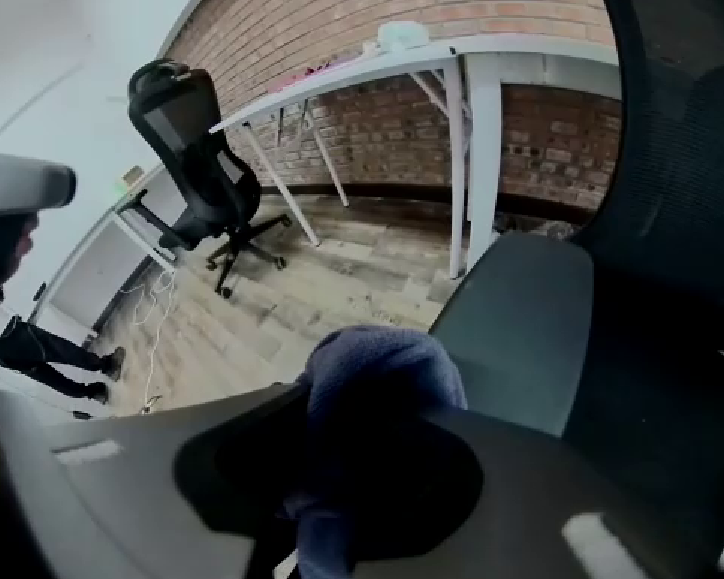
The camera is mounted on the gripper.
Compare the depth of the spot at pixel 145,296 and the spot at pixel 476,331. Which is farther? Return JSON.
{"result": "spot at pixel 145,296"}
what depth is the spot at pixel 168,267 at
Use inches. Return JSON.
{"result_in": 59.8}
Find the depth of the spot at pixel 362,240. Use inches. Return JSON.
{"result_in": 44.8}
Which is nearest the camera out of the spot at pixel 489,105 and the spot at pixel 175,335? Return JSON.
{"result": "spot at pixel 489,105"}
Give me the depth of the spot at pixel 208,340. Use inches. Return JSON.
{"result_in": 40.4}
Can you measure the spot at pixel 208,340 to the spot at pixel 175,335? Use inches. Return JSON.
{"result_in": 13.6}
